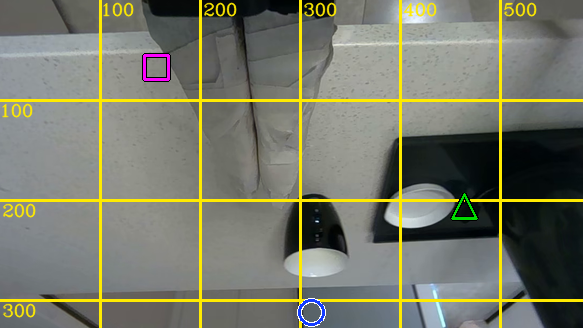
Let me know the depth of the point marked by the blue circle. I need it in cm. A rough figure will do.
180
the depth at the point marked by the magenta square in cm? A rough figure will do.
34
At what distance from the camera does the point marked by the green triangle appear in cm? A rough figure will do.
51
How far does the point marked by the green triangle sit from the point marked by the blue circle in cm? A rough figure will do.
148
